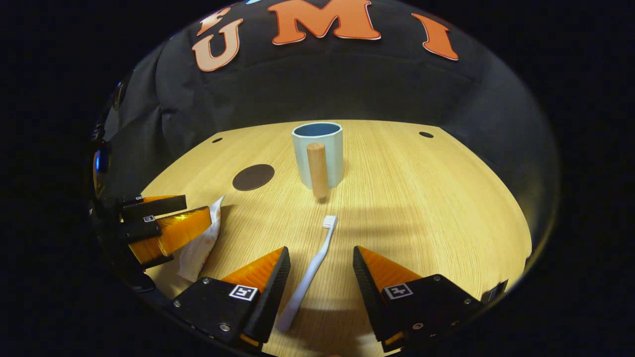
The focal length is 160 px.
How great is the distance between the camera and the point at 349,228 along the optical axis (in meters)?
0.181

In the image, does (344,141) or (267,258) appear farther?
(344,141)

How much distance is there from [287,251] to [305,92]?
1.785 ft

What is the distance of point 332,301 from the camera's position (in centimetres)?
11.1

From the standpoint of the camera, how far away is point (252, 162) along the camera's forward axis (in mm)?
343

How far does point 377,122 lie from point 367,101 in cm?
9.4

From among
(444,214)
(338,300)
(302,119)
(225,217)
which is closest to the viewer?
(338,300)

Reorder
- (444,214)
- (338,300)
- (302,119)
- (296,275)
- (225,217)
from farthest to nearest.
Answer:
(302,119)
(225,217)
(444,214)
(296,275)
(338,300)

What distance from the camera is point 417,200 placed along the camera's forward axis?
0.197 m

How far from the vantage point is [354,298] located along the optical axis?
11.0 cm

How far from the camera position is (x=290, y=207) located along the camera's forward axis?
0.220m

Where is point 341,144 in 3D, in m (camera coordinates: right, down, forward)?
(0.032, -0.061, 0.211)

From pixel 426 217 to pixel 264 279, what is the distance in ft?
0.660

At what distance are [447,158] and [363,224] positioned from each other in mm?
283

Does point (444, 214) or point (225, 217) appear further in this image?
point (225, 217)

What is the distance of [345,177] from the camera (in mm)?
260

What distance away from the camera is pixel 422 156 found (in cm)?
28.6

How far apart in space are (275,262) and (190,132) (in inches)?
33.45

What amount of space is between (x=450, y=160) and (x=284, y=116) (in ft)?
1.880

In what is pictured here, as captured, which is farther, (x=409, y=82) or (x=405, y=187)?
(x=409, y=82)

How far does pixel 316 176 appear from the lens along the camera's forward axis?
187 millimetres

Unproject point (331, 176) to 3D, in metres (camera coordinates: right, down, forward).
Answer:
(0.019, -0.011, 0.229)

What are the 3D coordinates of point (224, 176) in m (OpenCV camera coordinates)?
(-0.208, -0.017, 0.312)
